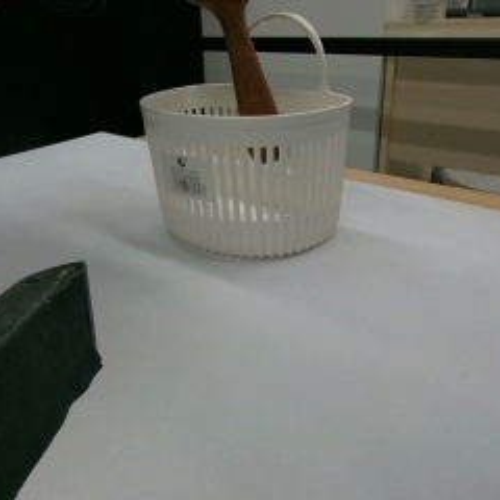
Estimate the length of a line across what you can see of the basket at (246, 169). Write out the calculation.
Real size ≈ 14.0 cm
Opposite edges: (153, 159), (349, 120)
Size in pixels = √((349 − 153)² + (159 − 120)²) = 200 px
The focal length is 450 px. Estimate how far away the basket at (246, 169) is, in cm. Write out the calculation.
Distance from the camera = focal length × real size ÷ size in pixels = 450 × 14.0 ÷ 200 = 31.5 cm
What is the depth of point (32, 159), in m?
0.575
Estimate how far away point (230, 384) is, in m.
0.219
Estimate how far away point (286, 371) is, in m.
0.225
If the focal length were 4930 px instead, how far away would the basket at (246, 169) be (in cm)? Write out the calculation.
Distance from the camera = focal length × real size ÷ size in pixels = 4930 × 14.0 ÷ 200 = 345.1 cm
